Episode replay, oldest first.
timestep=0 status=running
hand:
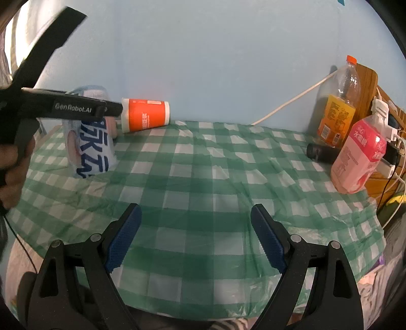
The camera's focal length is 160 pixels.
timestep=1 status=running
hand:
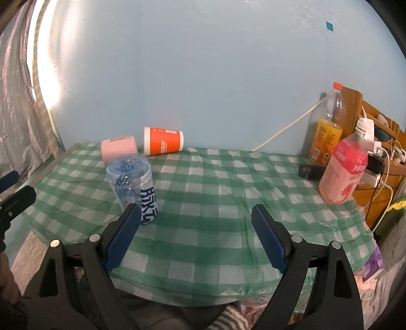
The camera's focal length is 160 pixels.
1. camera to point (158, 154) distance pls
454 mm
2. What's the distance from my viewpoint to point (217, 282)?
169 mm
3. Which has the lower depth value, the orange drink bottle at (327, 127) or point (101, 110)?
the orange drink bottle at (327, 127)
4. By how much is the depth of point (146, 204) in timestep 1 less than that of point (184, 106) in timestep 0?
149 mm
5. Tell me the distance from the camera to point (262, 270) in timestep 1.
177 mm
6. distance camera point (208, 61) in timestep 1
356 mm
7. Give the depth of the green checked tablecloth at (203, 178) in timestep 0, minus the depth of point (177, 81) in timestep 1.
-142 mm
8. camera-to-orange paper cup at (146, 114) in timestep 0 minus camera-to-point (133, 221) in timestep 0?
228 mm
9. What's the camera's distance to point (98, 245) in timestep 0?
62 mm
